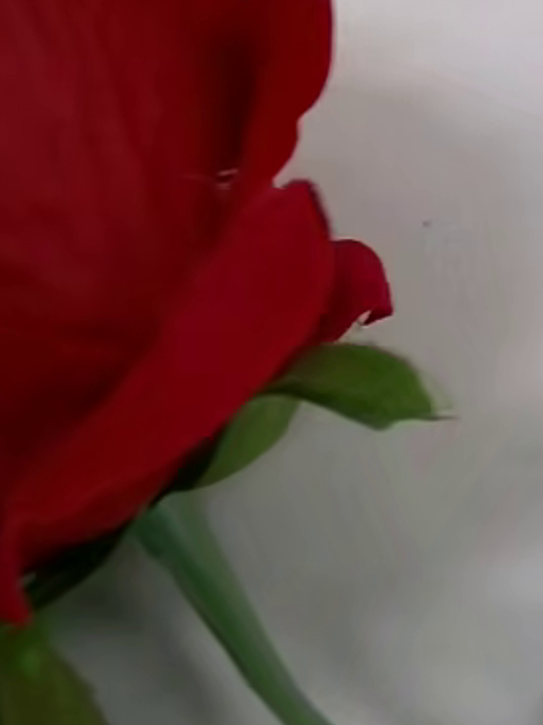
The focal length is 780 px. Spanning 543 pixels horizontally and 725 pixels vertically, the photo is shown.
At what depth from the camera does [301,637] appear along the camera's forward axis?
11.3 centimetres

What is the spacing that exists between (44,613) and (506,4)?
0.367 feet

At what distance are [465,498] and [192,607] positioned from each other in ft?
0.137

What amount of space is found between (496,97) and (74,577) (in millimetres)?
91

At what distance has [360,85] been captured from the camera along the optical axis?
113mm

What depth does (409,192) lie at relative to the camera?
0.368 ft

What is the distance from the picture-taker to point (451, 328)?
0.111 metres

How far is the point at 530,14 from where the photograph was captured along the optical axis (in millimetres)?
111

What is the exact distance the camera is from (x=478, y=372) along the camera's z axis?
0.111 m

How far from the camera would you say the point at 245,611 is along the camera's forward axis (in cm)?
11.3

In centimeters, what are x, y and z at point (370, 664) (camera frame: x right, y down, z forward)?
(1.4, 4.2, 11.2)

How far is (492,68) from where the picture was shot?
111 millimetres

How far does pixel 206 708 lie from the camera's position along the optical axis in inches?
4.51

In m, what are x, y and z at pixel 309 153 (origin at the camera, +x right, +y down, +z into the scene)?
(0.006, -0.031, 0.114)

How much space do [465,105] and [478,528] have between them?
0.198ft

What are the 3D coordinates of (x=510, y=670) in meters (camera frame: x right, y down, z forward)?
(0.033, 0.042, 0.110)

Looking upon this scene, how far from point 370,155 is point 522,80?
0.079 feet
